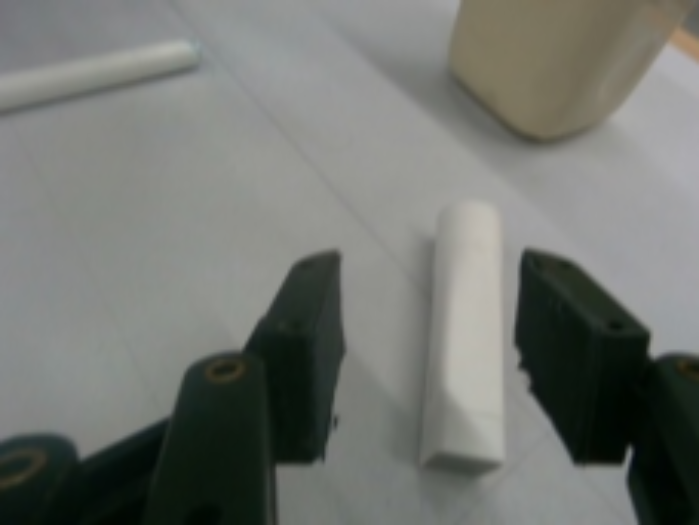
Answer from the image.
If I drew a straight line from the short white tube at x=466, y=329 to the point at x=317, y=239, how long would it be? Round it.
about 7 cm
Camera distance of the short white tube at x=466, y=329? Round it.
about 14 cm
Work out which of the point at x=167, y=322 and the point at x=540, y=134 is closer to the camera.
the point at x=167, y=322
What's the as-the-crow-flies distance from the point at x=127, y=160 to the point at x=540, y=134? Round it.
about 18 cm
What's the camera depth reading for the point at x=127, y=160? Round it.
about 19 cm
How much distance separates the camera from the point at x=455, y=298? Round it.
about 15 cm
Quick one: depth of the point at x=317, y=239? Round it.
about 18 cm
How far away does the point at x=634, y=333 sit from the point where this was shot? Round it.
about 6 cm
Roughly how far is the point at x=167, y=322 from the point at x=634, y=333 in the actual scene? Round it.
about 13 cm
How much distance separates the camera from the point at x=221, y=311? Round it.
about 16 cm
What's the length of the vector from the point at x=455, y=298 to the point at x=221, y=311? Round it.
about 8 cm
